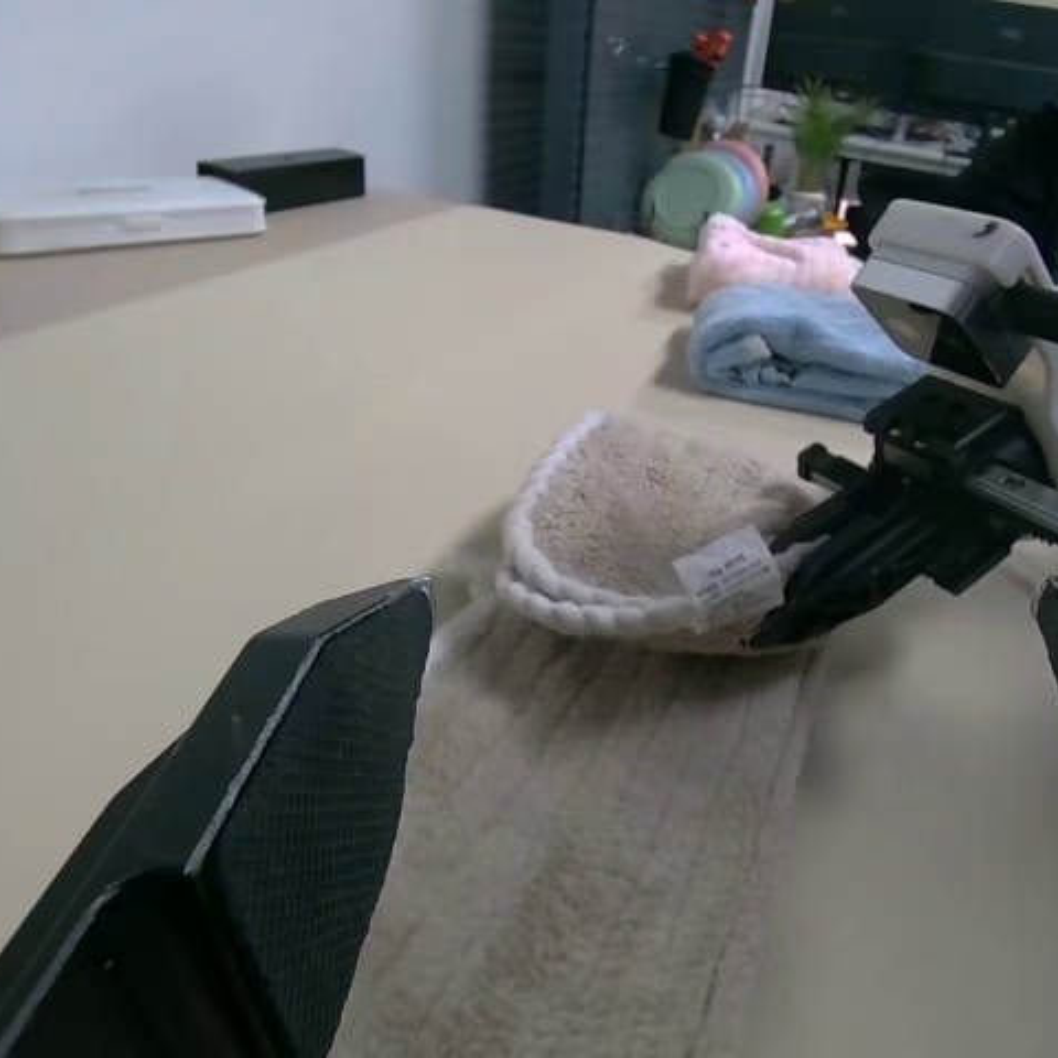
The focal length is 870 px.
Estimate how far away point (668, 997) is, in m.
0.175
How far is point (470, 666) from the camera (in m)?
0.250
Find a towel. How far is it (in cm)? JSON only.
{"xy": [794, 351], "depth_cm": 48.6}
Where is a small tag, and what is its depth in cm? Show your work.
Location: (730, 578)
Edge pixels: (717, 543), (746, 615)
Size in the image = sqrt((746 - 717)^2 + (615 - 543)^2) = 78 px
True size ≈ 2.2 cm
Distance = focal length * true size / size in the image = 870 * 2.2 / 78 = 24.5 cm
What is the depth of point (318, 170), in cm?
78.7
